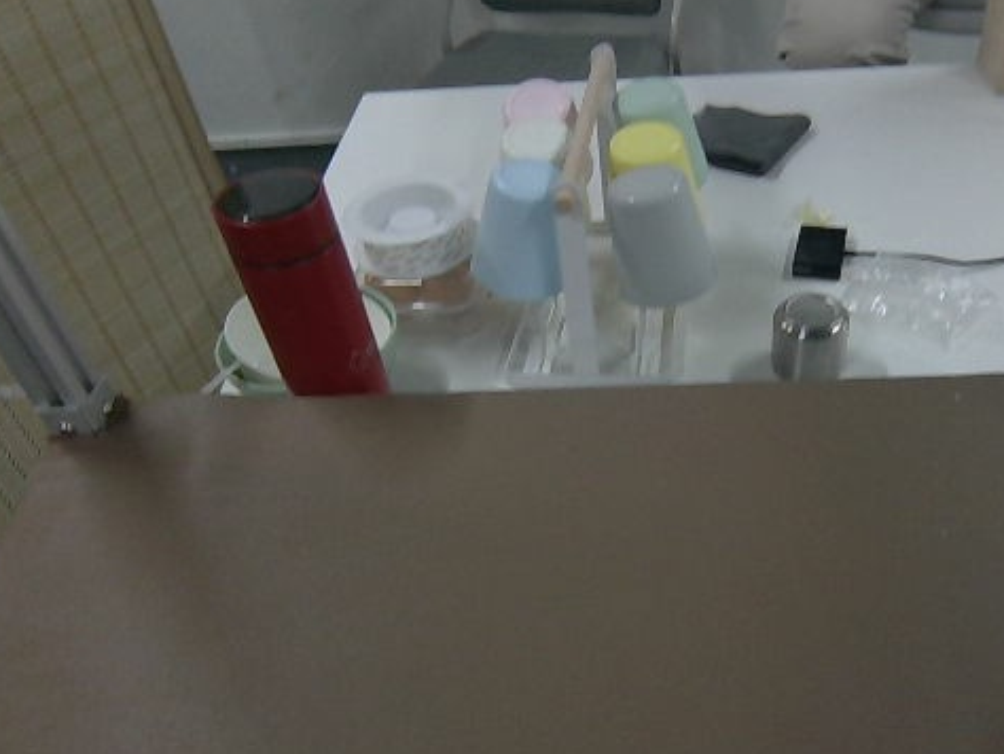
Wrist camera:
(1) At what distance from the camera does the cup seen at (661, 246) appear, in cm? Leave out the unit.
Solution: 67.9
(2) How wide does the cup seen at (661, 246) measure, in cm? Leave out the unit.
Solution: 6.3
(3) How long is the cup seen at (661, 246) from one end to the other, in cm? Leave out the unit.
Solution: 9.4
